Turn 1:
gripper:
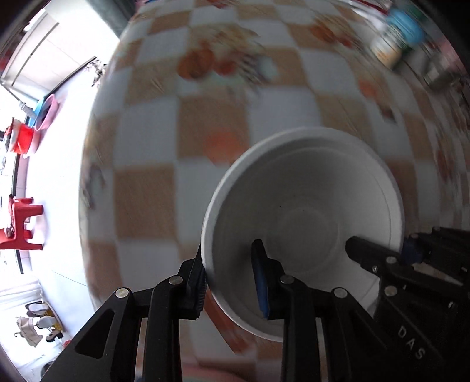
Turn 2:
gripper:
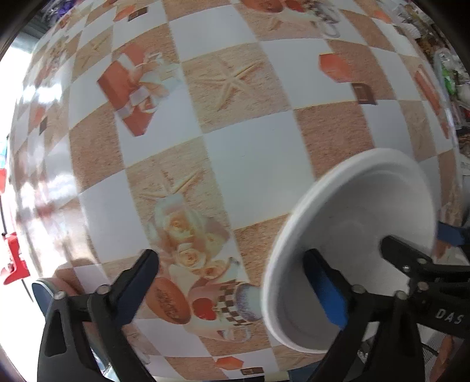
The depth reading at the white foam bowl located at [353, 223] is 4.6 in.
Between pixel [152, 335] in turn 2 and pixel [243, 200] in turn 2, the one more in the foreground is pixel [243, 200] in turn 2.
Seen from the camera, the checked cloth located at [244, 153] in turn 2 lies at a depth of 4.7 in.
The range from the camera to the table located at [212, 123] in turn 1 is 5.8 in.
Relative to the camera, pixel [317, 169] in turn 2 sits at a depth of 4.7 in.
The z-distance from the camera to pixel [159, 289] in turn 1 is 2.6 in.
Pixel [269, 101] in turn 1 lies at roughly 5.7 in from the camera.
